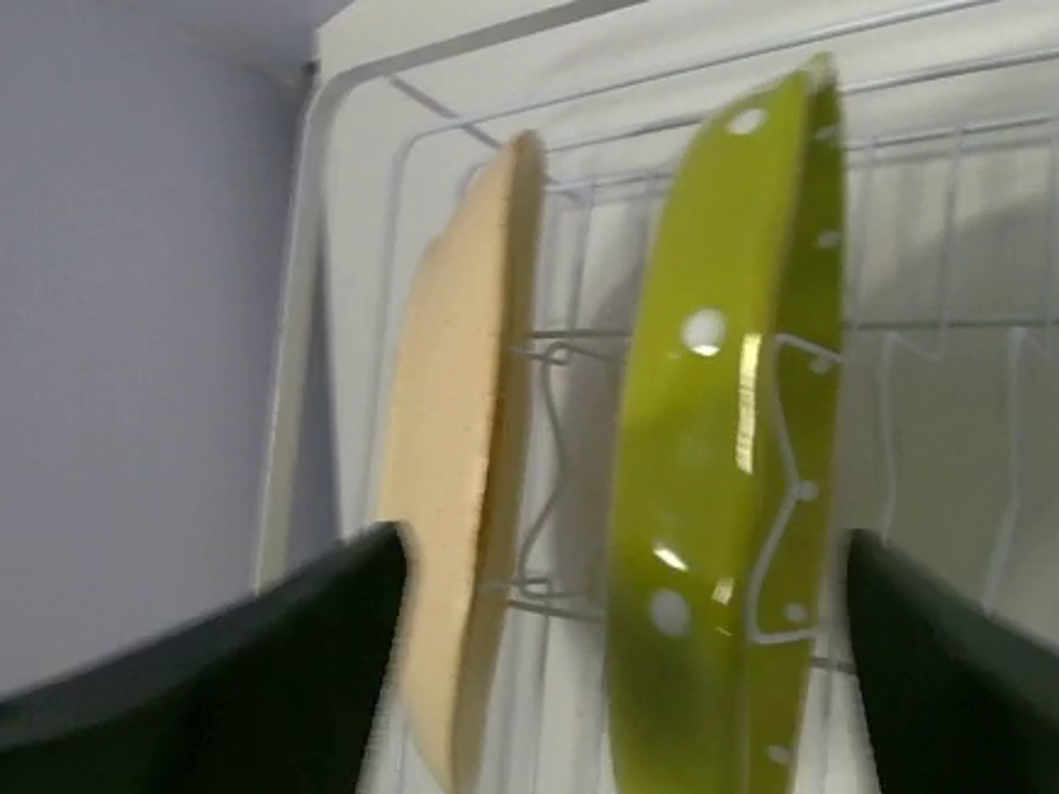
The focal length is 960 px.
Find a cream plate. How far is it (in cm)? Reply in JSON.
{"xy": [463, 498], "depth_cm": 21.5}
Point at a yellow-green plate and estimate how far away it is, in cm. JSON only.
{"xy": [736, 498], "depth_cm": 14.2}
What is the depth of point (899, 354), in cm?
32.2
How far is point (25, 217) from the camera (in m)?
0.477
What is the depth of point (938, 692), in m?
0.102
